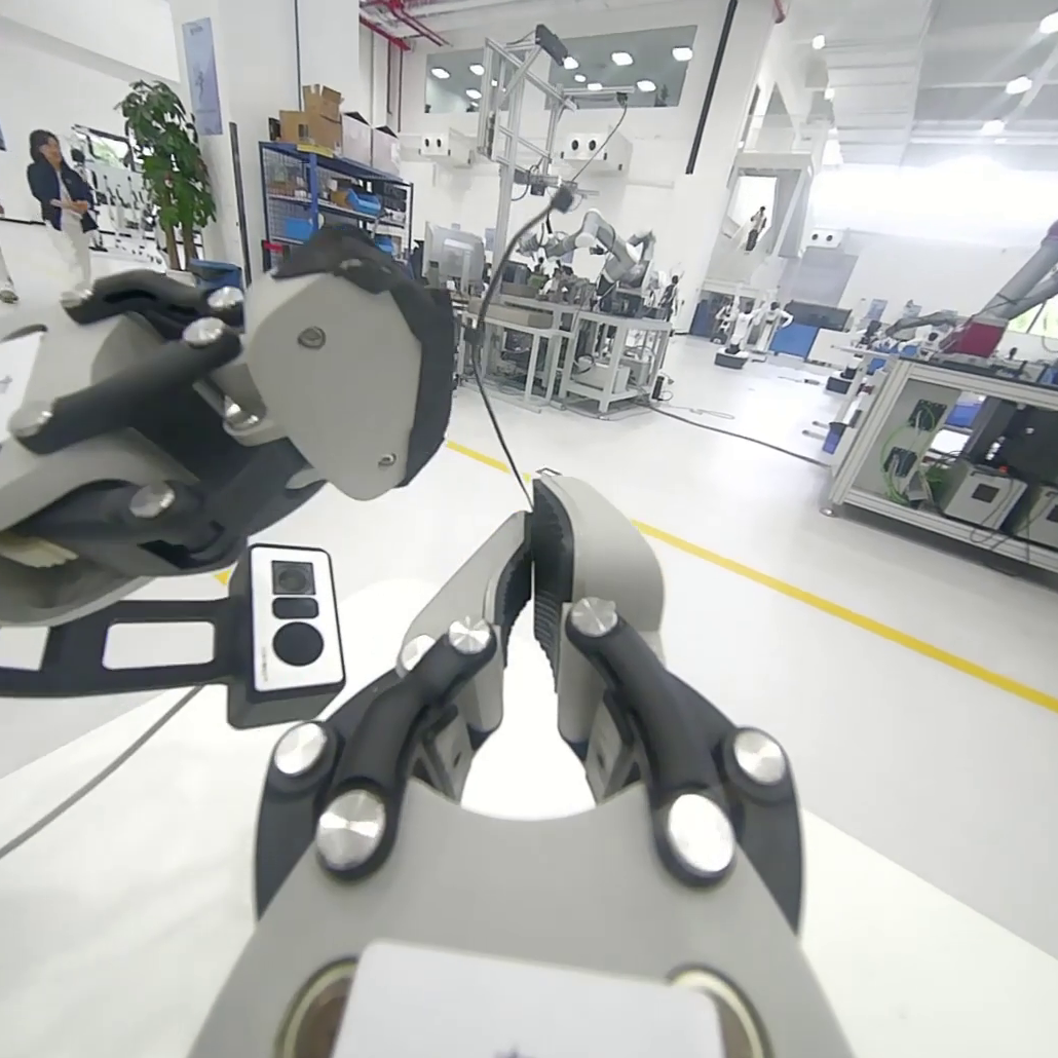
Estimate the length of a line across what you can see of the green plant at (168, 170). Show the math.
Physical size ≈ 52.5 cm
Endpoints: (144, 179), (203, 159)
Size in the image = sqrt((203 - 144)^2 + (179 - 159)^2) = 62 px
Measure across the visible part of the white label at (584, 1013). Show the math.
Physical size ≈ 3.5 cm
Endpoints: (345, 1013), (716, 1013)
Size in the image = 716 - 345 = 371 px
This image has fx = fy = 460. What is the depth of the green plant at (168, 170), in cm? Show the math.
Depth = focal length * physical size / size in the image = 460 * 52.5 / 62 = 389.5 cm
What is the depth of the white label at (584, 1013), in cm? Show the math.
Depth = focal length * physical size / size in the image = 460 * 3.5 / 371 = 4.3 cm
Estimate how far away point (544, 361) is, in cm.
403.7
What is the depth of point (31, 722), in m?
0.97
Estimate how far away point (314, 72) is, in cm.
411.8
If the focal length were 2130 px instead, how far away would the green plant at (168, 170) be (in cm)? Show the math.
Depth = focal length * physical size / size in the image = 2130 * 52.5 / 62 = 1803.6 cm
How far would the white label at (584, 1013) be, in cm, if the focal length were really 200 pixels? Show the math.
Depth = focal length * physical size / size in the image = 200 * 3.5 / 371 = 1.9 cm
